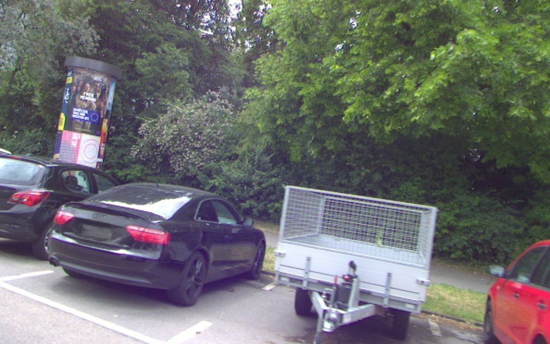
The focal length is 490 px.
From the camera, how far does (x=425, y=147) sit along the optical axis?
14045 mm

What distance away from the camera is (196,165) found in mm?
17805

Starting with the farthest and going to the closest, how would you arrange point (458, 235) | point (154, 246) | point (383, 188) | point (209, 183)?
point (209, 183), point (383, 188), point (458, 235), point (154, 246)

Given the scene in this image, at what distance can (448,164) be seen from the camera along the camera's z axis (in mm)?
13995

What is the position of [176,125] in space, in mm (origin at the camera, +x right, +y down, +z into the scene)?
(-3701, -1653, 18020)

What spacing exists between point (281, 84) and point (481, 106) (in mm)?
7614

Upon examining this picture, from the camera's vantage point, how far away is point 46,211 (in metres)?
6.83

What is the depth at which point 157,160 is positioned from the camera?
746 inches

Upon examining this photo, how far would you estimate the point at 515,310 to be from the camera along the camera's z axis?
555 centimetres

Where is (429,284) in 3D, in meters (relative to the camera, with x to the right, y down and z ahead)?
(1.50, 1.06, 4.98)

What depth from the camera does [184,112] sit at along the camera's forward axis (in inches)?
697

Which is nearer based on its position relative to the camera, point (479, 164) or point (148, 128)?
point (479, 164)

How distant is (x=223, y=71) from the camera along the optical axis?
2327 cm

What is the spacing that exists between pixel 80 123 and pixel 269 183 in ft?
20.2

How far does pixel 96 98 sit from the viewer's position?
13.2 m

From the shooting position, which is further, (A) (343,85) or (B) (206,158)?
(B) (206,158)

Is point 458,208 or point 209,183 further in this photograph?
point 209,183

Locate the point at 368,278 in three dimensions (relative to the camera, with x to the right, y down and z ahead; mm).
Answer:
(948, 1050, 5153)

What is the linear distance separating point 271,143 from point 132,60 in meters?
7.65

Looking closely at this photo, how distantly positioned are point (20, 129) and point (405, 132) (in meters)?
18.2

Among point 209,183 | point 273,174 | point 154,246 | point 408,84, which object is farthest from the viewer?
point 209,183

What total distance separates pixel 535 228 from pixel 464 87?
4184mm

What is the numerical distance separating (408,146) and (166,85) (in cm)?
968
